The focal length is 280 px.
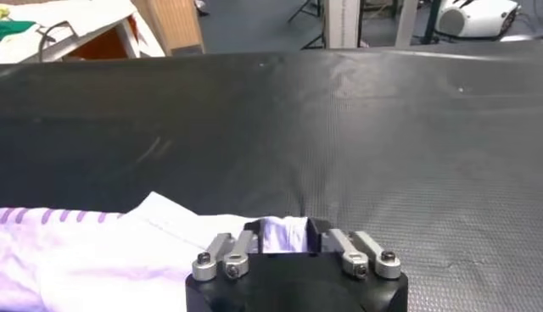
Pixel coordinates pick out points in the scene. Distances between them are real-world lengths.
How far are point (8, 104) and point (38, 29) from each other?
520mm

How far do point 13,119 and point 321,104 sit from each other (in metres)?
0.47

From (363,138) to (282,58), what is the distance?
23.4cm

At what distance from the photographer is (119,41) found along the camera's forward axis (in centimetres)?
114.4

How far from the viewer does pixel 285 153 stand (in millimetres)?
294

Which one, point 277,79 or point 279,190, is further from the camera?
point 277,79

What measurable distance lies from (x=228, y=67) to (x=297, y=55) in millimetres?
114

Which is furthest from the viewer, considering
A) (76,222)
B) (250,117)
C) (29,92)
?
(29,92)

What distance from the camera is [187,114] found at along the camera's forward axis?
0.37 meters

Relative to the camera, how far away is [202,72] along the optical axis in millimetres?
458

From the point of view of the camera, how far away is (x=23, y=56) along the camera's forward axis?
715 mm

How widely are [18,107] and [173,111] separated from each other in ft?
0.96

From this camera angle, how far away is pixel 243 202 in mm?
253

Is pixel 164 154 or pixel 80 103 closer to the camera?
pixel 164 154

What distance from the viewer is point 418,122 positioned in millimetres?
302

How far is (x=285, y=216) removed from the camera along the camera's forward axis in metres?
0.25

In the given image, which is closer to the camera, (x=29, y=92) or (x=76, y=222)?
(x=76, y=222)

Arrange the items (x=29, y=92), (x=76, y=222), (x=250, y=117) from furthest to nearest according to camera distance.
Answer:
(x=29, y=92)
(x=250, y=117)
(x=76, y=222)

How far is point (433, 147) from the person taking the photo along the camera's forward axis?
0.892 feet

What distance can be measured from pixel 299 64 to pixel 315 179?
0.24 meters

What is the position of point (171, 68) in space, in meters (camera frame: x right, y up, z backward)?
(-0.179, 0.162, -0.488)

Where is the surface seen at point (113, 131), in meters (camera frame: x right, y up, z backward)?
(-0.212, 0.038, -0.367)

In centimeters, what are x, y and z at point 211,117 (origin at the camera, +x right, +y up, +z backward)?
(-8.0, 5.6, -36.0)
